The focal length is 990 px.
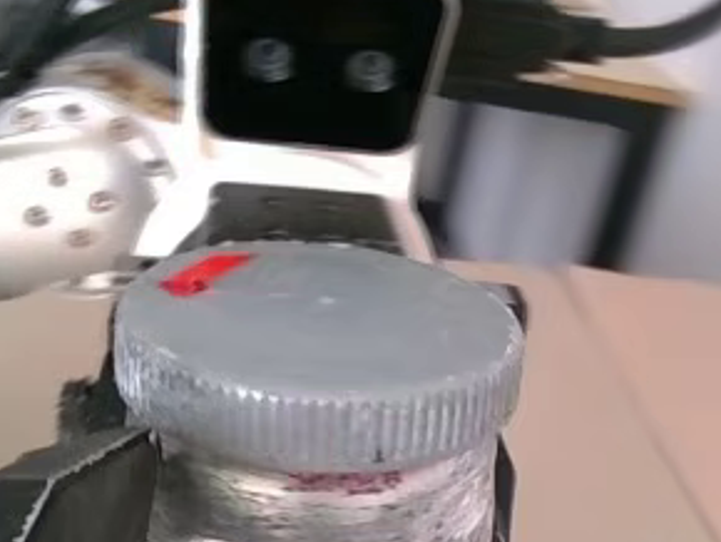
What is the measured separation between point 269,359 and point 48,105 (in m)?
0.181

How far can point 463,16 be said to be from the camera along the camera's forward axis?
18.1 centimetres

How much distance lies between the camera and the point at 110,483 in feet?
0.273

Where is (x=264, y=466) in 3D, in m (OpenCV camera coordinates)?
(-0.010, 0.020, 0.097)

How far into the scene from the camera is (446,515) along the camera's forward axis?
0.104 meters

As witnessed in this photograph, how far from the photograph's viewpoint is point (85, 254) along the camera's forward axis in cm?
26.7

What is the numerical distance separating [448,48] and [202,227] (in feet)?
0.178

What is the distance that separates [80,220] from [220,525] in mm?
176

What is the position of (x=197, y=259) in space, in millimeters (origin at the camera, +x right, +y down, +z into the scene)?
(-21, -1, 129)

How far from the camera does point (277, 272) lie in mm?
125

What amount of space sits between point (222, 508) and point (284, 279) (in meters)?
0.032

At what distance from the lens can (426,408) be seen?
97 millimetres

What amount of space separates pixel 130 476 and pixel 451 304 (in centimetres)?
4.6

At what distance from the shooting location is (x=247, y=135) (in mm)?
183

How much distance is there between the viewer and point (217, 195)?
18.7 centimetres

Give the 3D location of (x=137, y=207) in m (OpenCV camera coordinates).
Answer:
(-0.058, -0.016, 0.264)

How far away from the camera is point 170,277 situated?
0.121 m
